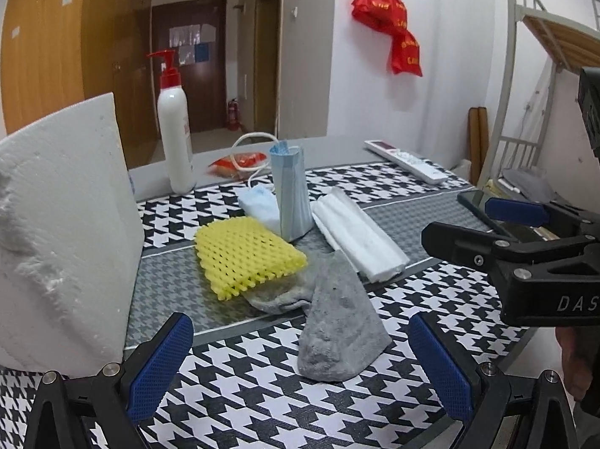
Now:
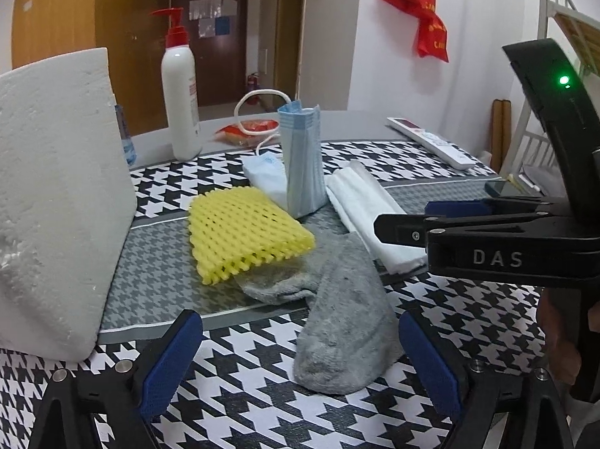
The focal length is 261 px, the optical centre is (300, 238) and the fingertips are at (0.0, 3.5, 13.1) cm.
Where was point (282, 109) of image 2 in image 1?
[271, 149]
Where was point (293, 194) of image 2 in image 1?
[285, 222]
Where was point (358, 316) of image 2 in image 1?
[347, 317]
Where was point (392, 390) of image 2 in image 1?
[381, 376]
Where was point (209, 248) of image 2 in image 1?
[220, 270]
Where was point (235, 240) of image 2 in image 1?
[242, 263]
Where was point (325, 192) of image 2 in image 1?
[311, 217]
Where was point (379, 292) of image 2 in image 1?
[363, 298]
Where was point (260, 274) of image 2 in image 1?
[263, 290]
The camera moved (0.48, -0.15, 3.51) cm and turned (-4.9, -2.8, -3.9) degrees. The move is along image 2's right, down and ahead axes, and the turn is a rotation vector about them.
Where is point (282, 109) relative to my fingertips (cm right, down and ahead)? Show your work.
In image 1: (271, 149)
Lens distortion: too large to triangulate
Estimated depth: about 16.6 cm
Right of the camera: about -1.2 cm
Down from the camera: about -9.0 cm
Offset = (right, down, depth) - fingertips = (-1.2, -9.0, 16.6) - (0.0, 3.5, 13.1) = (-1.2, -12.5, 3.5) cm
Is that point where the fingertips would close? no
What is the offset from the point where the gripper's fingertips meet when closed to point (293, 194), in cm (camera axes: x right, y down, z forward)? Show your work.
In image 1: (285, 222)
Lens distortion: small
Corrected for the turn = (285, 222) rotated by (4.9, 2.8, 3.9) degrees = (300, 199)
Parallax in x = 300 - 293 = 7 px, too small to triangulate
Estimated depth: about 19.4 cm
Right of the camera = (x - centre x) * depth / focal length = (293 - 300) * 19.4 / 261 = -0.5 cm
Down from the camera = (y - centre y) * depth / focal length = (194 - 238) * 19.4 / 261 = -3.3 cm
Offset = (right, down, depth) - fingertips = (-0.5, -3.3, 19.4) - (0.0, 3.5, 13.1) = (-0.5, -6.8, 6.3) cm
Is that point where the fingertips would close? no
